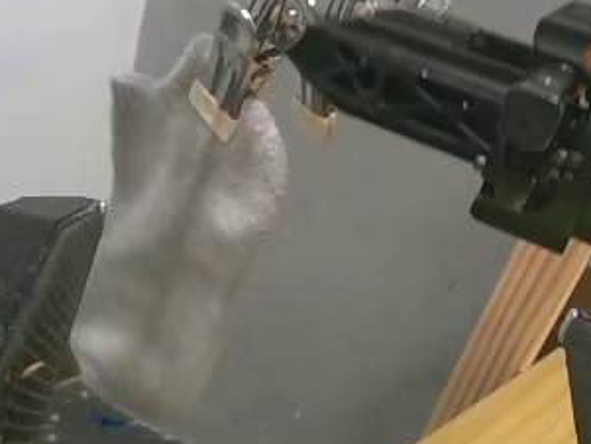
estimated depth of the spot at pixel [590, 352]:
101 millimetres
the spot at pixel [356, 24] range from camera:
200 millimetres
the spot at pixel [574, 364] observed depth:
104 millimetres
which farther the spot at pixel [517, 224] vs the spot at pixel [63, 242]:
the spot at pixel [517, 224]
the spot at pixel [523, 230] depth from viewpoint:
196 millimetres
